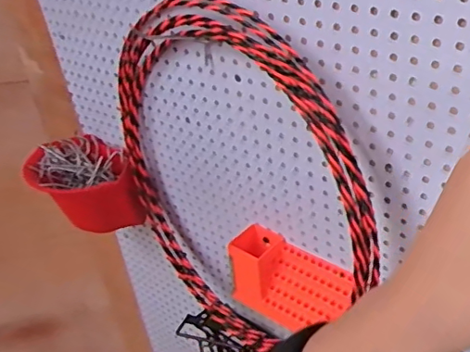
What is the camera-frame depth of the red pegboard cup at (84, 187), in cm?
70.8
